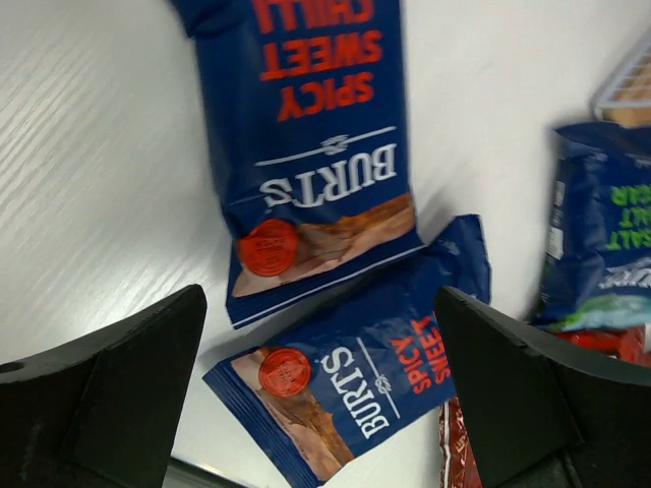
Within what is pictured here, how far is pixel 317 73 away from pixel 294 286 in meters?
0.102

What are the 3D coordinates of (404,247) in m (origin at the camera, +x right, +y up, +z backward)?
(0.048, 0.000, -0.248)

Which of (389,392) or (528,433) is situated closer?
(528,433)

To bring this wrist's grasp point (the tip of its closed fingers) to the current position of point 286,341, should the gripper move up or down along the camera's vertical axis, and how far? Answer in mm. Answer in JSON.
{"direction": "down", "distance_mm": 34}

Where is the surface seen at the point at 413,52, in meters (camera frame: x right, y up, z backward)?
(0.051, 0.117, -0.235)

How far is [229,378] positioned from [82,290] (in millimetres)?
89

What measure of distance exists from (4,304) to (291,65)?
0.557ft

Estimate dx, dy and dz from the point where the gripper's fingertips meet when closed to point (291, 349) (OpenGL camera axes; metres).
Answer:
(-0.018, -0.039, -0.078)

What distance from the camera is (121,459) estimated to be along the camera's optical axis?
8.9cm

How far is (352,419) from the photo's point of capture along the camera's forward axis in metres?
0.249

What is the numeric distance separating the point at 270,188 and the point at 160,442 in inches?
4.22

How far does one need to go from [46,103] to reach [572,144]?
321 mm

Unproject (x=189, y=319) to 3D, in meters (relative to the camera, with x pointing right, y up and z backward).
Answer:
(-0.046, -0.024, -0.133)

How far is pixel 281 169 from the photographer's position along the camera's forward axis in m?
0.174

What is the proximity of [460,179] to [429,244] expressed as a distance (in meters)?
0.057

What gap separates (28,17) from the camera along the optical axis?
0.160 meters

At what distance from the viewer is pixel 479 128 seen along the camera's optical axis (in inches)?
10.63

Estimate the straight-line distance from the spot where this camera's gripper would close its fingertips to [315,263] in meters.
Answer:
0.059

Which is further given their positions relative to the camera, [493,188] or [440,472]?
[440,472]

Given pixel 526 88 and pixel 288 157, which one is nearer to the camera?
pixel 288 157

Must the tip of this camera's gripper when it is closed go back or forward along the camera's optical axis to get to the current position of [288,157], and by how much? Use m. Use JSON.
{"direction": "forward", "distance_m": 0.023}

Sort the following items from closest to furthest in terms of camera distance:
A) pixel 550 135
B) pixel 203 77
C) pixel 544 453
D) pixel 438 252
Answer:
pixel 544 453
pixel 203 77
pixel 438 252
pixel 550 135

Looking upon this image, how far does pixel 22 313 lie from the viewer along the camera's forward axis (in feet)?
0.611

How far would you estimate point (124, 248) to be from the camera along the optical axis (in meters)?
0.197

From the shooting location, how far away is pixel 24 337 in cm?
18.9

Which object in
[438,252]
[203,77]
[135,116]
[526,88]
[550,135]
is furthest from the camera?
[550,135]

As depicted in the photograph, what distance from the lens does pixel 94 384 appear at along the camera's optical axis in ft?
0.256
